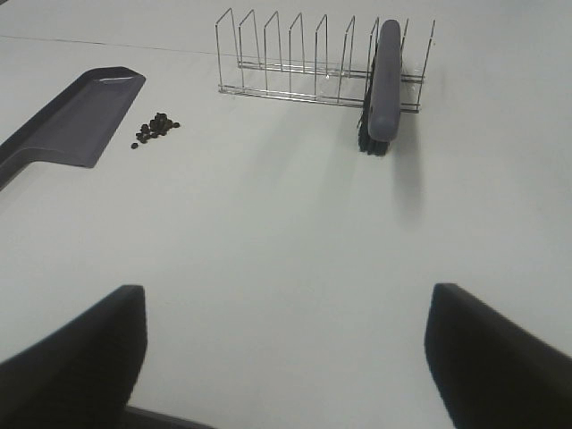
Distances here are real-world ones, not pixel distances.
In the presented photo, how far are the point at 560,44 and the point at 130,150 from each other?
2.310 ft

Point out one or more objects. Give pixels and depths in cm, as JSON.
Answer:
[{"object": "coffee bean", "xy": [156, 127], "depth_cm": 61.0}, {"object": "rack", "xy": [287, 62], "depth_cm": 73.6}, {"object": "brush", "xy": [386, 77], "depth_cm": 46.8}]

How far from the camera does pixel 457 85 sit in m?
0.672

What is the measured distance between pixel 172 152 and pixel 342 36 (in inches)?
16.02

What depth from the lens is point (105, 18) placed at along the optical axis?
871mm

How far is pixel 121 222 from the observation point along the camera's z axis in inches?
19.21

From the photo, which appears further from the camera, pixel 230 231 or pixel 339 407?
pixel 230 231

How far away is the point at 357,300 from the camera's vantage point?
0.413 m

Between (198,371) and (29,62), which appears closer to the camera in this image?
(198,371)

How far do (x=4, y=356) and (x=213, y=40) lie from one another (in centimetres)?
59.6

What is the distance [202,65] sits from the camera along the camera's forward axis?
0.733 meters

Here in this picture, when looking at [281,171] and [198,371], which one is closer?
[198,371]

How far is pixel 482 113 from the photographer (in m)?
0.620

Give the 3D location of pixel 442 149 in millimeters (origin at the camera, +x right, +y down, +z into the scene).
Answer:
(197, -62, 566)

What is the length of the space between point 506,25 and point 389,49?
1.315ft

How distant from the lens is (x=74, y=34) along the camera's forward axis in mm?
823

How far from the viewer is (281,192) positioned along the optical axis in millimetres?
518

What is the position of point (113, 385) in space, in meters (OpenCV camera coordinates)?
(-0.038, 0.041, 0.099)
